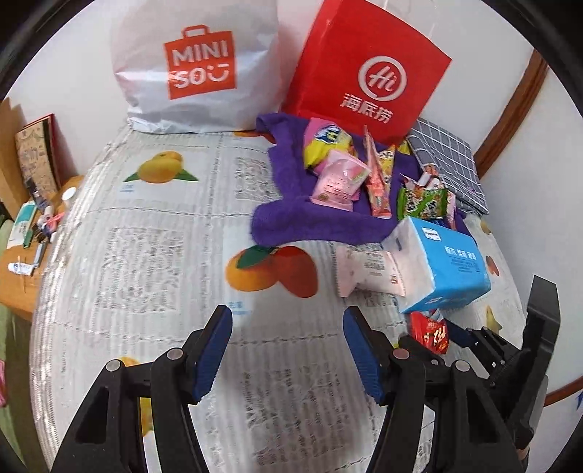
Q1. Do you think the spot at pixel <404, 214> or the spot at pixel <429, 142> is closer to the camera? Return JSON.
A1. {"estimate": "spot at pixel <404, 214>"}

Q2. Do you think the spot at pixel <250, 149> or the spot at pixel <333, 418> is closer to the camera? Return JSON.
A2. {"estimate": "spot at pixel <333, 418>"}

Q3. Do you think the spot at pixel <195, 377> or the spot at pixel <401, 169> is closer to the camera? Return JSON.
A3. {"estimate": "spot at pixel <195, 377>"}

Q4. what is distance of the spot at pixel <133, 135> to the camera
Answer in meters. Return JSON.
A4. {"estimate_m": 0.239}

